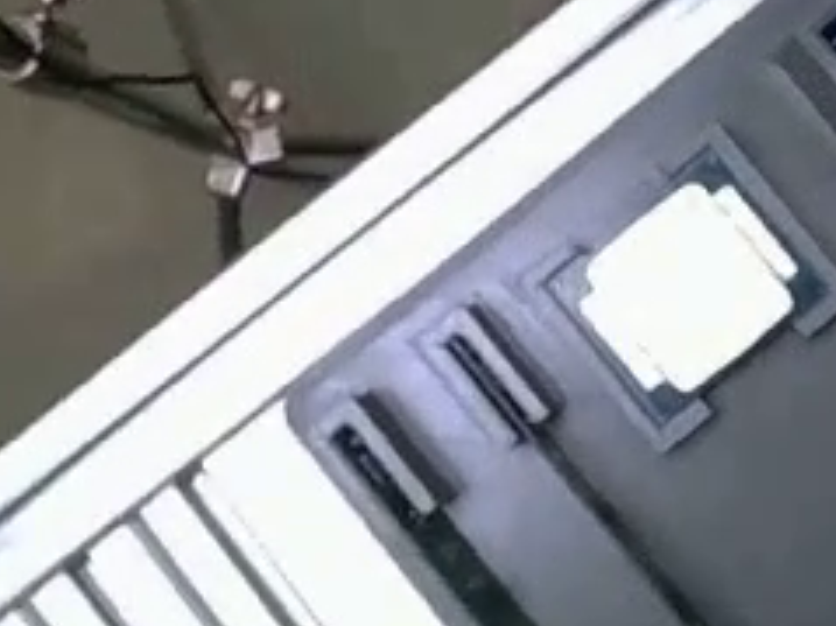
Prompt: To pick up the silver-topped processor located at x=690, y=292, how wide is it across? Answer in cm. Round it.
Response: Approximately 5 cm.

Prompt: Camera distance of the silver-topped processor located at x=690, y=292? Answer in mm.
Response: Estimated at 344 mm.

